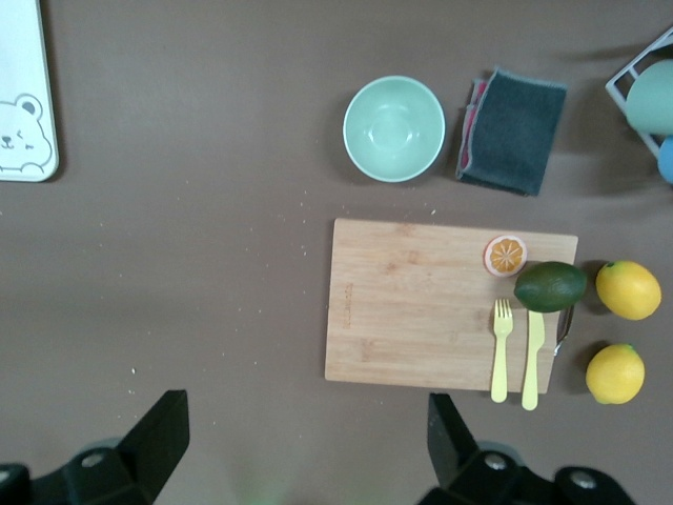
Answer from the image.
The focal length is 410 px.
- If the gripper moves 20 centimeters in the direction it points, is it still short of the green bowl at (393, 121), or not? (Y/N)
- Y
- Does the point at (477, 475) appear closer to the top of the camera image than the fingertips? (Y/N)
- N
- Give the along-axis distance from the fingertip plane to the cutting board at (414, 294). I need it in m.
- Around 0.396 meters
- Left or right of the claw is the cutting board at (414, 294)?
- Right
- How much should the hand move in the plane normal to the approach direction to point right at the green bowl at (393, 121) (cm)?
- Right: 8.3 centimeters / up: 18.6 centimeters
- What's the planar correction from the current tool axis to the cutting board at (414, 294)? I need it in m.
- Right: 0.119 meters / down: 0.041 meters
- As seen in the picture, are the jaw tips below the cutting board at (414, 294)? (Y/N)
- Y
